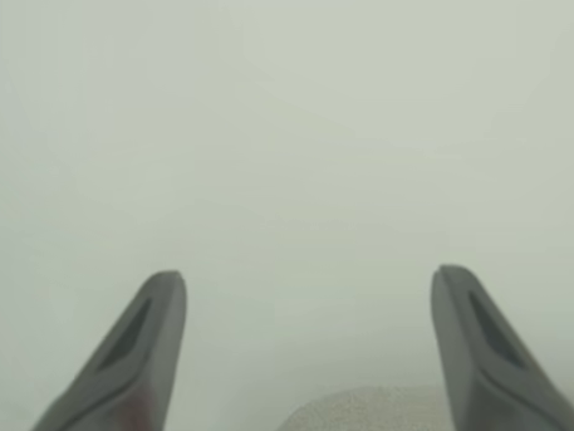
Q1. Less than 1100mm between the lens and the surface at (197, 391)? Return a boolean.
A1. true

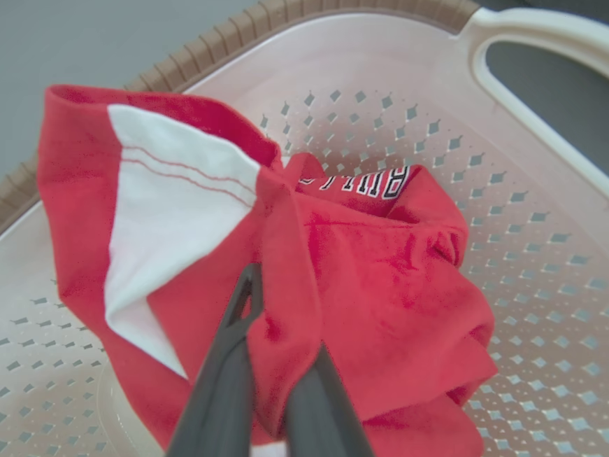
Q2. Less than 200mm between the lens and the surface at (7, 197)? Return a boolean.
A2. true

